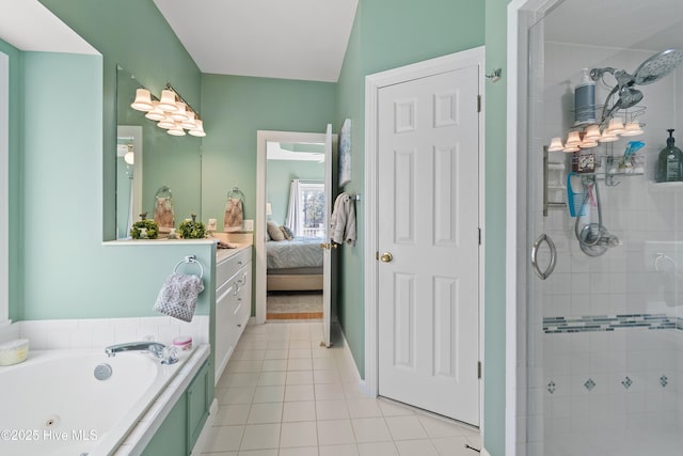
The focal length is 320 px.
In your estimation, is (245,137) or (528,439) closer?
(528,439)

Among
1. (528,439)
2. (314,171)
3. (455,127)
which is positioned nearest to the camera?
(528,439)

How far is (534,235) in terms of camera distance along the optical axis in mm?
1279

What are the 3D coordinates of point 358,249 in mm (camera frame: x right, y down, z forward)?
(125, 161, 2428)

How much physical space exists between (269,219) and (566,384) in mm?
6462

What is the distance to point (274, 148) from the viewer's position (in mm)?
6691

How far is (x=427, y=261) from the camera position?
6.57 ft

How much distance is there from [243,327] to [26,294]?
1.79 metres

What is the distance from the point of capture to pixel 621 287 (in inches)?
59.8

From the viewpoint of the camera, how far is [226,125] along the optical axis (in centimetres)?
369

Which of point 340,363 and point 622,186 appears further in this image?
point 340,363

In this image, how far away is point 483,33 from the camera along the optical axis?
184 centimetres

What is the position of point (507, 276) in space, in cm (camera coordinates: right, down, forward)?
(68, 20, 132)

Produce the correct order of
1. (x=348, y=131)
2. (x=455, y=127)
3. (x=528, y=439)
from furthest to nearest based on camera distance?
(x=348, y=131), (x=455, y=127), (x=528, y=439)

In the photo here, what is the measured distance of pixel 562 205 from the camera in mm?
1371

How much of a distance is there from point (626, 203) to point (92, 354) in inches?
106

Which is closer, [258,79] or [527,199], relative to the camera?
[527,199]

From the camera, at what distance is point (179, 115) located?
2.70m

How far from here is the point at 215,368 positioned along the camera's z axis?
2080 mm

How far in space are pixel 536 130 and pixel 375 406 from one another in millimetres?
1839

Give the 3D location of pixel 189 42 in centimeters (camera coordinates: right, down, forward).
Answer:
(-142, -174, 300)

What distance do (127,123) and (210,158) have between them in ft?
5.32

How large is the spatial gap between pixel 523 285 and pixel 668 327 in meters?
0.92
